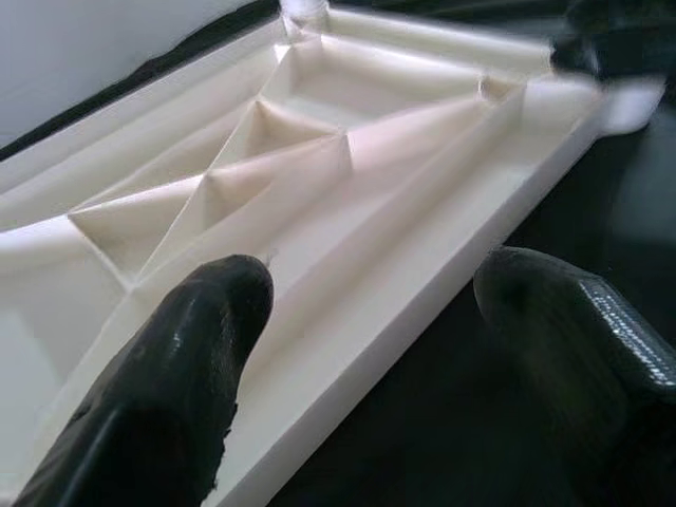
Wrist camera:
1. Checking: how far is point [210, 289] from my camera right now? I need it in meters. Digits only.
0.075
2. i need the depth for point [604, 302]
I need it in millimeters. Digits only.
69
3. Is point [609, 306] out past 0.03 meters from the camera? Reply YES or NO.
YES
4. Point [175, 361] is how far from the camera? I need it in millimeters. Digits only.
61
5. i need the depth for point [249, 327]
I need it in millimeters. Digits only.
88
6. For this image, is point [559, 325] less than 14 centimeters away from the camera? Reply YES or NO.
YES
